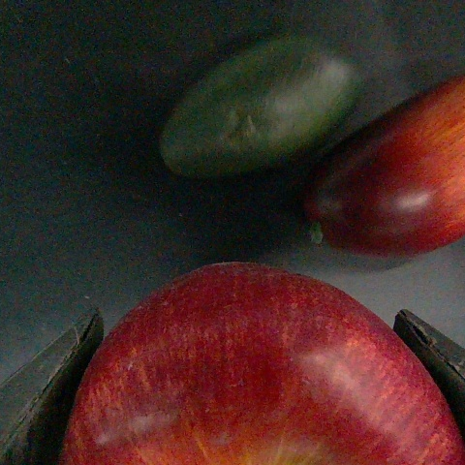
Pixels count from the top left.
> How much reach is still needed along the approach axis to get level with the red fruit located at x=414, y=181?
~0.067 meters
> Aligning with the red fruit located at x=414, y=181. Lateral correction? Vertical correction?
right by 0.070 meters and up by 0.013 meters
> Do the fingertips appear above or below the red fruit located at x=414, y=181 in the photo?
below
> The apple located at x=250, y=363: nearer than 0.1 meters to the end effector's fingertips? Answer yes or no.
yes
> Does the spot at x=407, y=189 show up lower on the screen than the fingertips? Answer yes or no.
no
